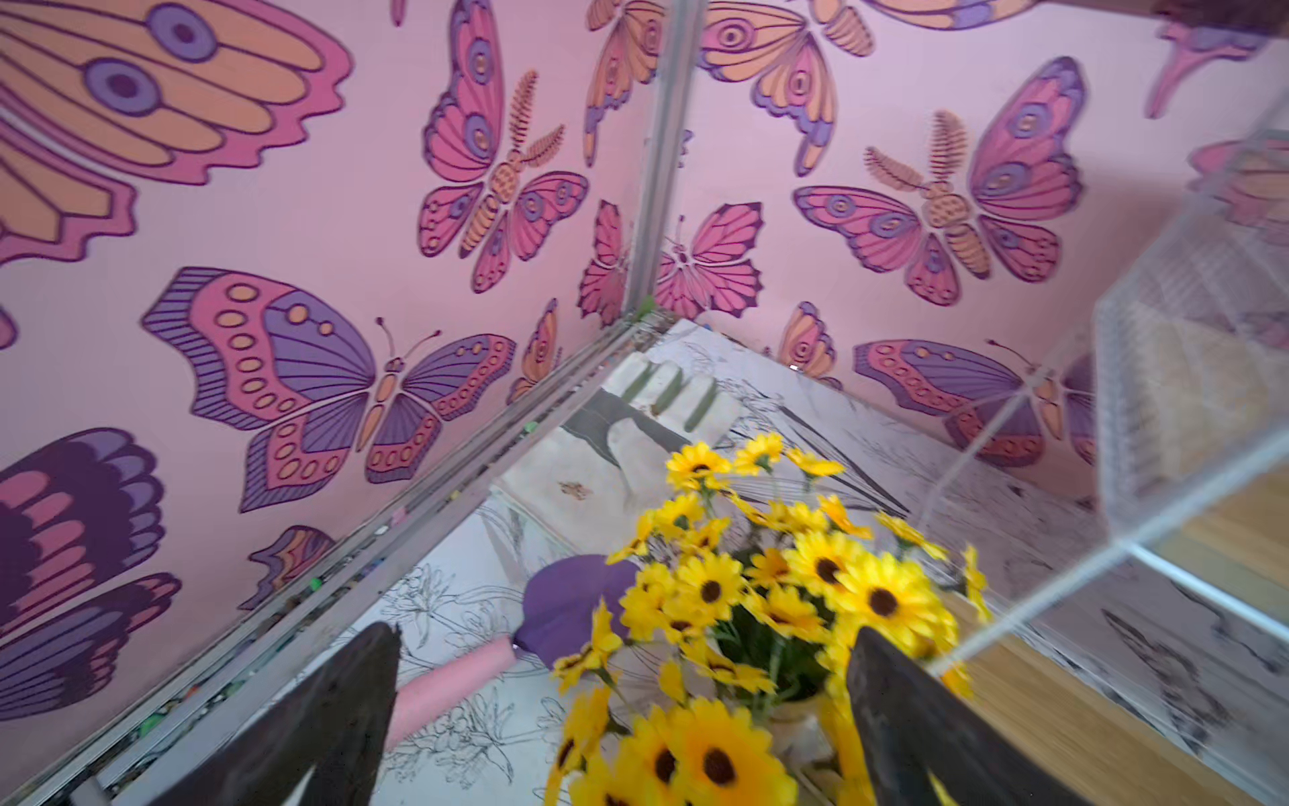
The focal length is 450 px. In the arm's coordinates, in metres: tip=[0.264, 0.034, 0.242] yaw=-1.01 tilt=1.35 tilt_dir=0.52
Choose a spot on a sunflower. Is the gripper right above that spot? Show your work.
Sunflower: at (695, 465)
Spot straight below the gripper: (583, 775)
Offset right in the image ≈ 0.061 m
Offset up in the image ≈ 0.148 m
Image right, in the arm's axes = (cos(yaw), sin(yaw)) = (cos(-1.01), sin(-1.01)) = (0.532, -0.847)
Image up, in the arm's axes = (-sin(yaw), cos(yaw)) = (0.847, 0.532)
Move = offset right × image right + offset up × image up = 0.061 × (0.532, -0.847) + 0.148 × (0.847, 0.532) = (0.158, 0.027) m
New position = tip + move = (0.264, 0.034) + (0.158, 0.027) = (0.422, 0.061) m
Distance to move = √(0.158² + 0.027²) = 0.160 m
Lined up (within 0.02 m)? 0.160 ≥ 0.02, so no
